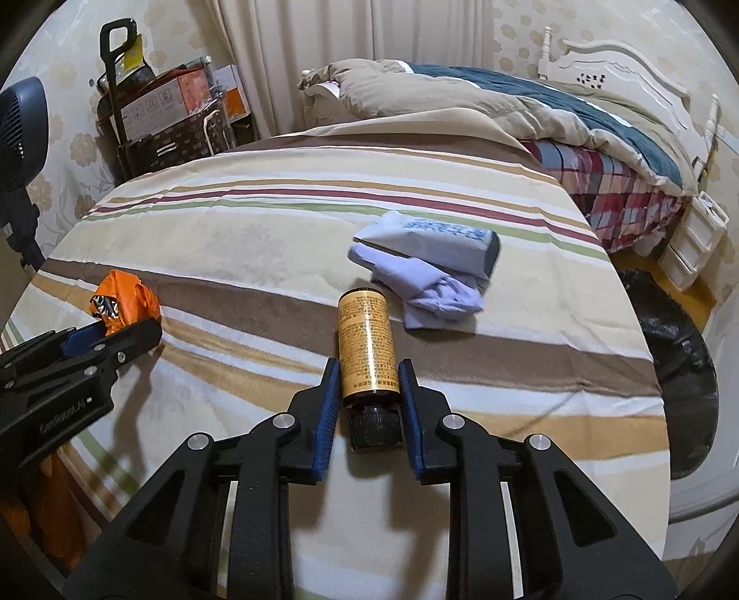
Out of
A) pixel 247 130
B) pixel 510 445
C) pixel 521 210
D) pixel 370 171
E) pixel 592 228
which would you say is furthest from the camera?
pixel 247 130

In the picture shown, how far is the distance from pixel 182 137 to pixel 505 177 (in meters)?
1.090

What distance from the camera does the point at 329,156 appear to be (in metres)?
0.298

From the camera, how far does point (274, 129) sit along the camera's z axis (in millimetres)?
1603

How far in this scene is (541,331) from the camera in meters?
0.138

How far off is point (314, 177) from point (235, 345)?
0.193 m

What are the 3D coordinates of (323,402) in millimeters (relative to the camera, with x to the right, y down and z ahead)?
(-16, 34, 88)

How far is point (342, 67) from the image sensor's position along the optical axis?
79.9 cm

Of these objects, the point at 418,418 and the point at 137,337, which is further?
the point at 137,337

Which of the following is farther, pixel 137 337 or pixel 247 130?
pixel 247 130

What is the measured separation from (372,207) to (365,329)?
13.6cm

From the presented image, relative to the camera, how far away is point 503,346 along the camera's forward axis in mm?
135

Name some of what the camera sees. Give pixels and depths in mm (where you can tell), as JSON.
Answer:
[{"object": "gold-labelled bottle", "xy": [367, 345], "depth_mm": 111}, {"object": "dark bin bag", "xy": [670, 345]}, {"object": "crumpled lilac tissue", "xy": [430, 291], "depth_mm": 140}, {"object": "pale printed packet", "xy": [430, 235], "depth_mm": 158}]

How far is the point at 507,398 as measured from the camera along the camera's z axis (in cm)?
11.7

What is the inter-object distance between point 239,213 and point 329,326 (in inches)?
6.15

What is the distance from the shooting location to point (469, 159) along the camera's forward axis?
28.4 cm

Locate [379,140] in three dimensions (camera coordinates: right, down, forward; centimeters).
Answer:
(1.1, -19.8, 31.9)

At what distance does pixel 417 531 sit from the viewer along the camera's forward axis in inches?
3.25
